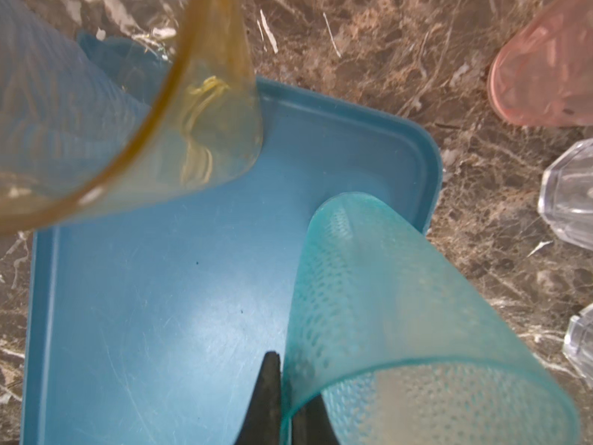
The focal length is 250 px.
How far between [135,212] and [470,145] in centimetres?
24.3

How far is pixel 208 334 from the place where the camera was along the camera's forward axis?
196mm

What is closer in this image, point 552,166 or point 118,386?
point 552,166

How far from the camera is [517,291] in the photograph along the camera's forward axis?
0.194 m

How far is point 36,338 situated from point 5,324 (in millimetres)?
40

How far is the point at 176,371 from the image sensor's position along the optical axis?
20.2 centimetres

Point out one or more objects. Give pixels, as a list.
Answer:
- pink glass (570, 68)
- teal-green glass (394, 329)

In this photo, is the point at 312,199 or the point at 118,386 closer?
the point at 312,199

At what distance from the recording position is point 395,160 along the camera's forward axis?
0.174 meters

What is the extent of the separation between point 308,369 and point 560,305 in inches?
9.11

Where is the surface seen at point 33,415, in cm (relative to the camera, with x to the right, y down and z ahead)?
(-22.7, 15.6, 20.9)

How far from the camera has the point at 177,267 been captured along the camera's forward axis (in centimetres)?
18.8

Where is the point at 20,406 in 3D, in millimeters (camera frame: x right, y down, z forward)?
(-250, 155, 218)

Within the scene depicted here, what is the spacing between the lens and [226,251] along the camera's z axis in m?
0.185

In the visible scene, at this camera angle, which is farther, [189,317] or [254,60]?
[189,317]

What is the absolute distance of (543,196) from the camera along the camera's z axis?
179mm

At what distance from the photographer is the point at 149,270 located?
0.618ft

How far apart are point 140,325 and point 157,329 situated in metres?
0.014
